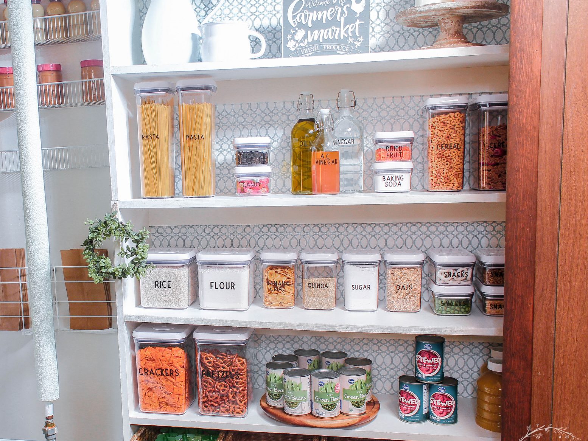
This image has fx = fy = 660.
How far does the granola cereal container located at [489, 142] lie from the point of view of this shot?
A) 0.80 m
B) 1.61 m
B)
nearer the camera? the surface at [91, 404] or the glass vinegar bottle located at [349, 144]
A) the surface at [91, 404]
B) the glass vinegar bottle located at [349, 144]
B)
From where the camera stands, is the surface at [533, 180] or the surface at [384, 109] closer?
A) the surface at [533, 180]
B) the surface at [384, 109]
A)
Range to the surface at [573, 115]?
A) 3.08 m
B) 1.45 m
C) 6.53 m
B)
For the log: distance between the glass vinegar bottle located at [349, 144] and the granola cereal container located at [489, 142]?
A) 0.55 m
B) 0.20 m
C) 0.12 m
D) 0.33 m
D)
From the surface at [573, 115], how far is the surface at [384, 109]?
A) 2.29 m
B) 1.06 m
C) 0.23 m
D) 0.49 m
D)
